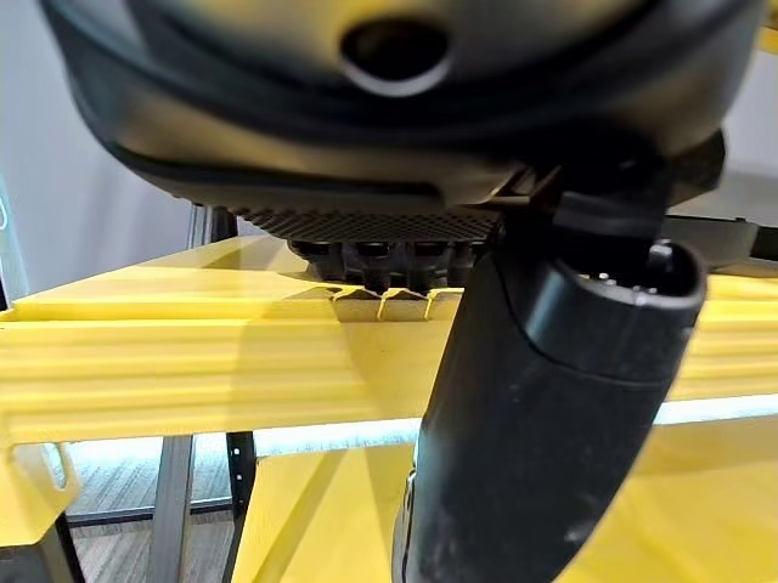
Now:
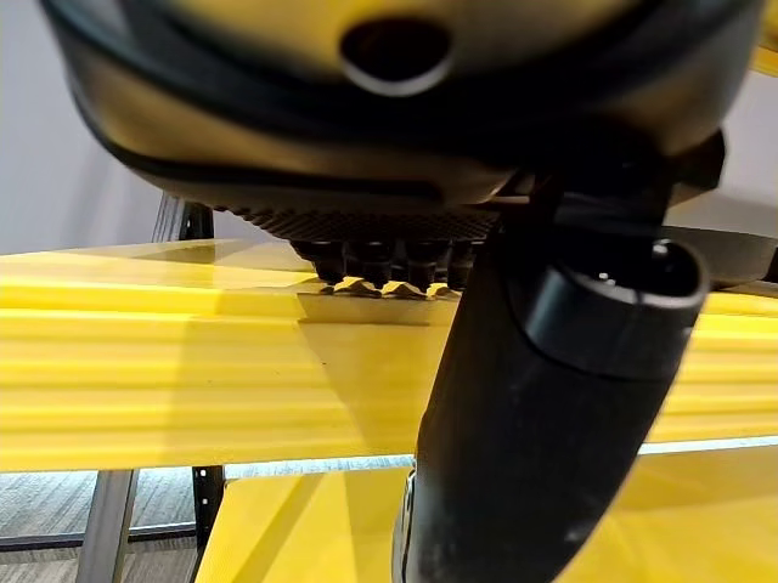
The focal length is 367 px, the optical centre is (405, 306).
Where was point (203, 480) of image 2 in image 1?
[237, 458]
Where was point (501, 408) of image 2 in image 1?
on the gripper
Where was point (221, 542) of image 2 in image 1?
[258, 515]
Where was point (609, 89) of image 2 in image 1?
on the gripper
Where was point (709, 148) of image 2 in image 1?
on the gripper
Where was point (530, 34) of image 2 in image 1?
on the gripper
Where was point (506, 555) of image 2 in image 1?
on the gripper
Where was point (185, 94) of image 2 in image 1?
on the gripper
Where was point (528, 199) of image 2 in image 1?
on the gripper
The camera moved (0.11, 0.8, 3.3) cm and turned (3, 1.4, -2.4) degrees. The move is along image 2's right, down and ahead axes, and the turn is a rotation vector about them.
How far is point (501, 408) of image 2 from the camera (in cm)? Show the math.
In image 1: it moves with the camera, so can't triangulate
Depth ≈ 6.4 cm
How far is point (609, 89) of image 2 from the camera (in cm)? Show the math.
In image 1: it moves with the camera, so can't triangulate
Depth ≈ 4.6 cm
